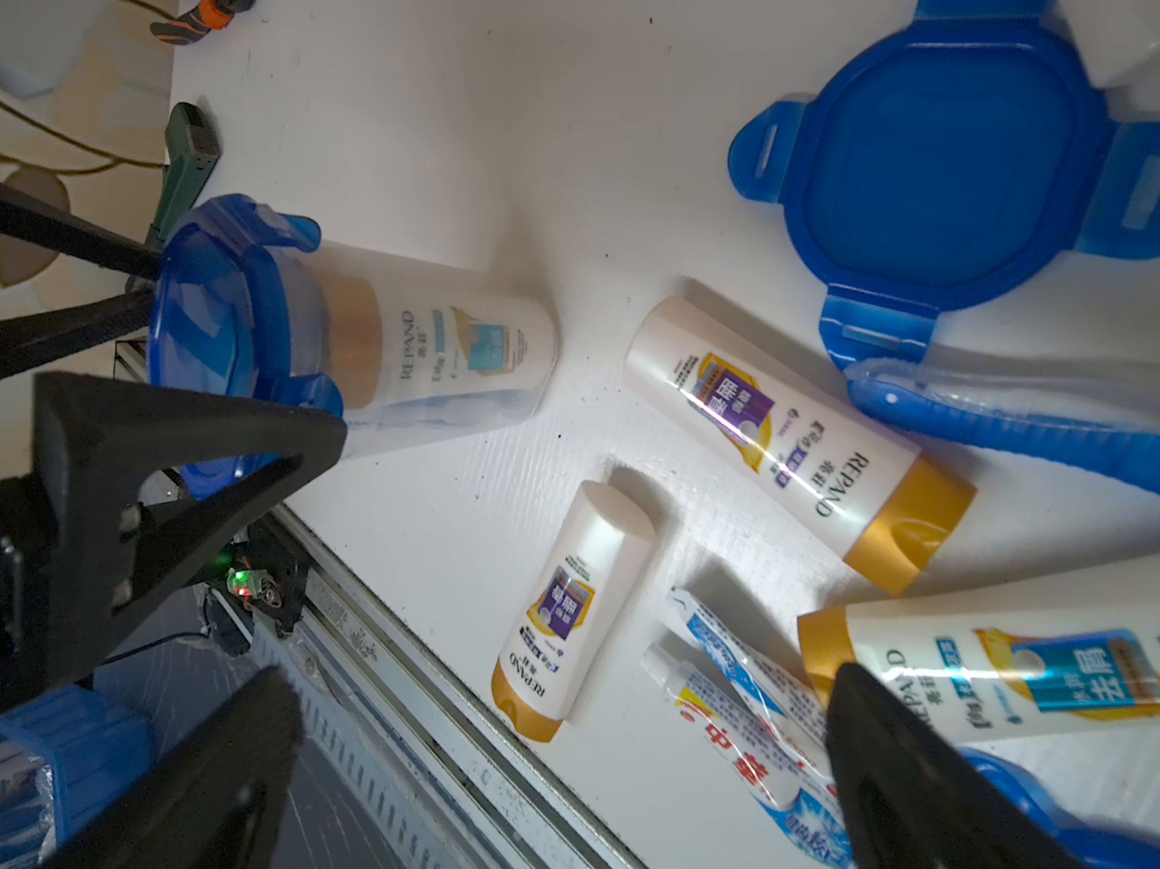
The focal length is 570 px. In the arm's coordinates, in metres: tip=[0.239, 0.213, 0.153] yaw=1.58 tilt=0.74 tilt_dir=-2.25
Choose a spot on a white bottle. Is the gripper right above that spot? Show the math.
White bottle: pixel (602, 546)
Where the gripper would land: (782, 513)
Gap right in the picture ≈ -0.064 m
Gap up in the picture ≈ -0.017 m
Picture right, in the arm's axes = (cos(yaw), sin(yaw)) = (cos(1.58), sin(1.58)) = (-0.009, 1.000)
Picture up, in the arm's axes = (-sin(yaw), cos(yaw)) = (-1.000, -0.009)
Move = gap right × picture right + gap up × picture up = -0.064 × (-0.009, 1.000) + (-0.017) × (-1.000, -0.009) = (0.018, -0.064) m
Target = tip + move = (0.239, 0.213) + (0.018, -0.064) = (0.257, 0.149) m
Distance to move = √(0.018² + (-0.064)²) = 0.066 m
Lined up (within 0.02 m)? 0.066 ≥ 0.02, so no
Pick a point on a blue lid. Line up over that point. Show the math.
Blue lid: pixel (954, 165)
Where the gripper would land: (782, 513)
Gap right in the picture ≈ 0.052 m
Gap up in the picture ≈ 0.110 m
Picture right, in the arm's axes = (cos(yaw), sin(yaw)) = (cos(1.58), sin(1.58)) = (-0.009, 1.000)
Picture up, in the arm's axes = (-sin(yaw), cos(yaw)) = (-1.000, -0.009)
Move = gap right × picture right + gap up × picture up = 0.052 × (-0.009, 1.000) + 0.110 × (-1.000, -0.009) = (-0.110, 0.051) m
Target = tip + move = (0.239, 0.213) + (-0.110, 0.051) = (0.129, 0.264) m
Distance to move = √((-0.110)² + 0.051²) = 0.121 m
Already lined up (within 0.02 m)? 0.121 ≥ 0.02, so no
